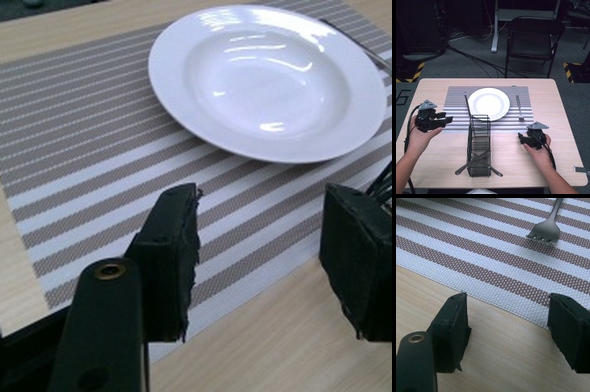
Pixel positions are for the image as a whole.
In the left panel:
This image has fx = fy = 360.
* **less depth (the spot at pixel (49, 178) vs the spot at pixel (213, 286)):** spot at pixel (213, 286)
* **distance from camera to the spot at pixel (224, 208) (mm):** 269
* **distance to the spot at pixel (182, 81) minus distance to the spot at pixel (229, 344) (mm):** 90
